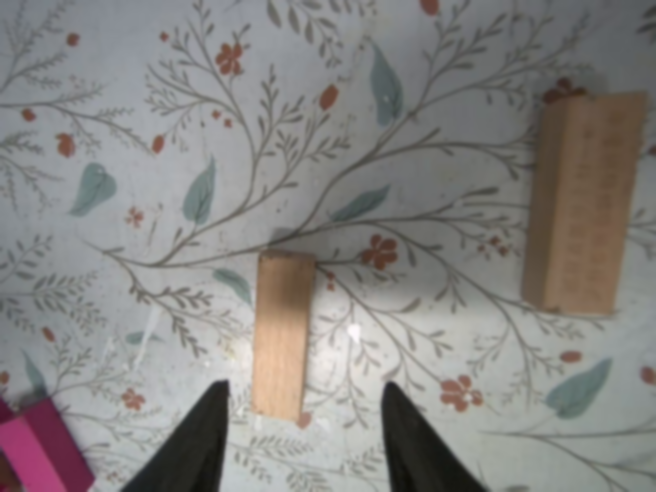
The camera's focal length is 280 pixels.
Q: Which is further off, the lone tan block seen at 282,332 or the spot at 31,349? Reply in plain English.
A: Of the lone tan block seen at 282,332 and the spot at 31,349, the one farther from the camera is the spot at 31,349.
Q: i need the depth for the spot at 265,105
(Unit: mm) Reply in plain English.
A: The spot at 265,105 appears at a camera distance of 123 mm.
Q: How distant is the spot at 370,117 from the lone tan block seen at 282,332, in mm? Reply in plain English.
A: The real-world distance between the lone tan block seen at 282,332 and the spot at 370,117 is approximately 98 mm.
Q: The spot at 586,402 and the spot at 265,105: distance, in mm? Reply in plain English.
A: The Euclidean distance from the spot at 586,402 to the spot at 265,105 measures 192 mm.
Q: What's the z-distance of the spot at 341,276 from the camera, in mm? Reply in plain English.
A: Measured from the camera, the spot at 341,276 is 135 mm away.
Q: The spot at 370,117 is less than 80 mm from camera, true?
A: No
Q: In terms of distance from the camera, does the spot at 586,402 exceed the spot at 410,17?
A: Yes
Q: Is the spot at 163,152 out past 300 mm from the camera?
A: No
